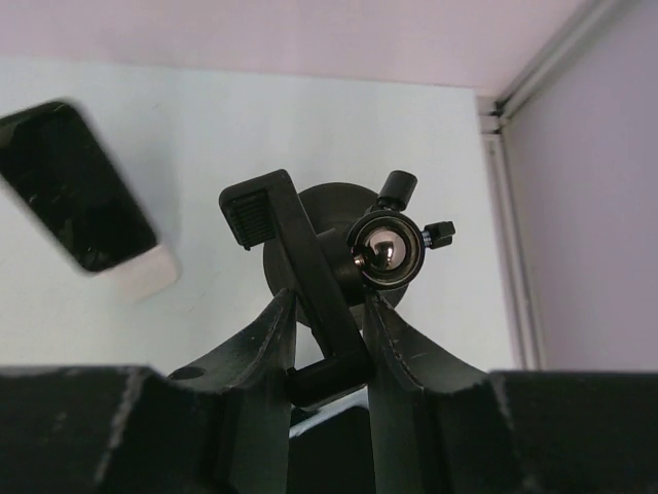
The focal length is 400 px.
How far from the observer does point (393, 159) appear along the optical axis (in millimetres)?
517

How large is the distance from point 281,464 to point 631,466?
0.256 ft

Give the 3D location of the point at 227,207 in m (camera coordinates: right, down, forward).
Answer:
(-0.036, -0.015, 0.138)

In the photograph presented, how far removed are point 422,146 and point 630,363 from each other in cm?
33.5

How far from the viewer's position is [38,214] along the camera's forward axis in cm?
31.5

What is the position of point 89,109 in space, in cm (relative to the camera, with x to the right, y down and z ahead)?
(-28.6, -16.5, 46.7)

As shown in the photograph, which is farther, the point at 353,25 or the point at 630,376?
the point at 353,25

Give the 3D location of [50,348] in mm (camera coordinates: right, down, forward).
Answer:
(-282, 98, 396)

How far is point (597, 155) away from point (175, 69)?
0.509m

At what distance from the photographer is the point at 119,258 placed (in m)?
0.372

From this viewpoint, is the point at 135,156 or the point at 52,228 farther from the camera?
the point at 135,156

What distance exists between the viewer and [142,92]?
483 mm

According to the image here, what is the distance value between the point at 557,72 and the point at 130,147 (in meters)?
0.524

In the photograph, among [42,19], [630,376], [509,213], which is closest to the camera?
[630,376]

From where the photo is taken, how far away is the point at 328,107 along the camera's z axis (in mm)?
521

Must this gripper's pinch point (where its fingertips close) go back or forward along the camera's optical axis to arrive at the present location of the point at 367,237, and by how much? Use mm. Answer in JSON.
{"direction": "back", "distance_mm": 18}

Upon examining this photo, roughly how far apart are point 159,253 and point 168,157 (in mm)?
117

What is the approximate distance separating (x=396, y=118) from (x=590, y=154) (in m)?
0.233

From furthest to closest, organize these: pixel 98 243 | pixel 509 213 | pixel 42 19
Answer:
1. pixel 509 213
2. pixel 42 19
3. pixel 98 243

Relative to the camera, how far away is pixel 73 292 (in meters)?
0.413

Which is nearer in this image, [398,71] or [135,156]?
[135,156]

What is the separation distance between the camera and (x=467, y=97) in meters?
0.563

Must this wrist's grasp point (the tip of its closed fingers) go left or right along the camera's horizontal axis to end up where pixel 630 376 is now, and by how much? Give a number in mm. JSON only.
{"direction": "right", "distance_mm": 27}

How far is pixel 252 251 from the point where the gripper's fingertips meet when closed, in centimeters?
31.9

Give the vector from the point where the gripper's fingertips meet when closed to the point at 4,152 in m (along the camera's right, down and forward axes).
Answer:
(-0.231, -0.086, 0.131)

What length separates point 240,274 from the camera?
17.56 inches

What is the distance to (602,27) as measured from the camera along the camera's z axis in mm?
424
